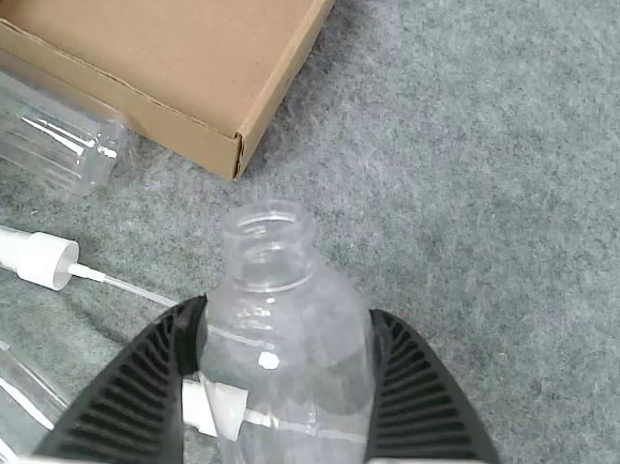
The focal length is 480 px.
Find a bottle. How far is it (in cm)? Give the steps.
Pixel: (285, 357)
Edges: (198, 349), (371, 349)
Apparent span = 371 - 198 = 173 px
Actual span ~ 4.5 cm
Distance from the camera = focal length * actual span / apparent span = 480 * 4.5 / 173 = 12.5 cm
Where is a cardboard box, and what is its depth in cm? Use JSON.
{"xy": [197, 61], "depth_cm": 25.7}
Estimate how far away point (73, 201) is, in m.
0.23
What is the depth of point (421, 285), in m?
0.25
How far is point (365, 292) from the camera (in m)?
0.24
